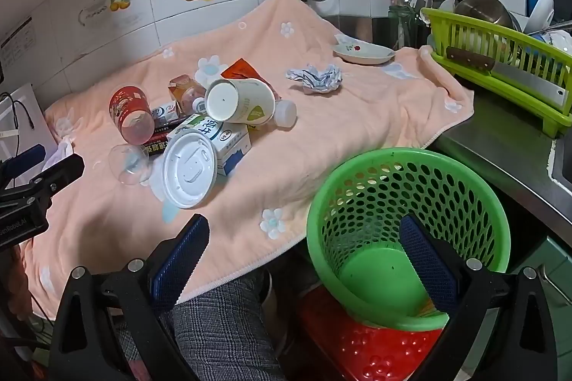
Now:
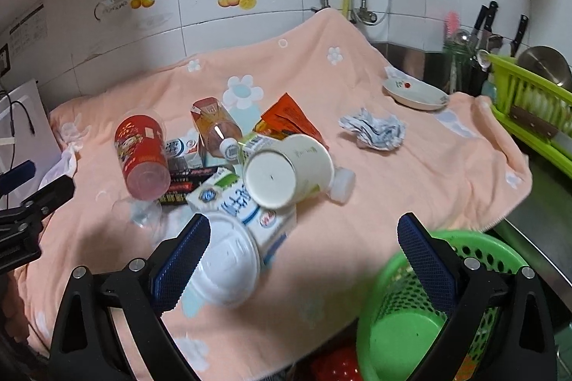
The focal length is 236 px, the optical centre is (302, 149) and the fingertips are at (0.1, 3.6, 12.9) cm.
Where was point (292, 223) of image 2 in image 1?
[246, 143]
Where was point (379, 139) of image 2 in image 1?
[320, 83]
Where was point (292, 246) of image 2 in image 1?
[247, 160]
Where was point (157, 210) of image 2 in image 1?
[145, 159]
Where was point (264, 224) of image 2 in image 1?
[222, 139]
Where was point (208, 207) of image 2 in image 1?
[181, 135]
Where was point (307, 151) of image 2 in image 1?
[250, 83]
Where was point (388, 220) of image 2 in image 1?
[326, 137]
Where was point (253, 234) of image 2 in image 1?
[214, 145]
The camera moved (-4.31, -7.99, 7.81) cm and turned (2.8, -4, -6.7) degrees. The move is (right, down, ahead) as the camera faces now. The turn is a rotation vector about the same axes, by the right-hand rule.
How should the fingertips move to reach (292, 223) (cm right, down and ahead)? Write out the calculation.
Match in image 1: (246, 143)
Lens distortion: small
With the camera's turn undone = (246, 143) rotated by (-2.8, 4, 6.7) degrees = (264, 149)
Parallax in y = 149 - 223 = -74 px
Pixels from centre = 149 - 149 = 0 px
Depth = (focal length × move down - pixels from centre × move ahead) / parallax = (236 × (-7.99) - 0 × 7.81) / (-74) = (-1885.64 - 0) / (-74) = -1885.64 / (-74) = 25.5 cm
Right of the camera ≈ -1.0 cm
Down from the camera ≈ 8.3 cm
From the fingertips = (right, down, depth) - fingertips = (-1.0, 8.3, 25.5) - (0.1, 3.6, 12.9) = (-1.1, 4.7, 12.6) cm
Would closing now pinch that exact spot? no
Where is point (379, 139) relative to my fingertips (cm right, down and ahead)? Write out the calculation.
Match in image 1: (320, 83)
Lens distortion: small
With the camera's turn undone = (320, 83) rotated by (-2.8, 4, 6.7) degrees = (343, 98)
Parallax in y = 98 - 139 = -41 px
Pixels from centre = 98 - 149 = -51 px
Depth = (focal length × move down - pixels from centre × move ahead) / parallax = (236 × (-7.99) - (-51) × 7.81) / (-41) = (-1885.64 - (-398.31)) / (-41) = -1487.33 / (-41) = 36.3 cm
Right of the camera ≈ 12.4 cm
Down from the camera ≈ -1.7 cm
From the fingertips = (right, down, depth) - fingertips = (12.4, -1.7, 36.3) - (0.1, 3.6, 12.9) = (12.3, -5.3, 23.4) cm
Would closing now pinch that exact spot? no
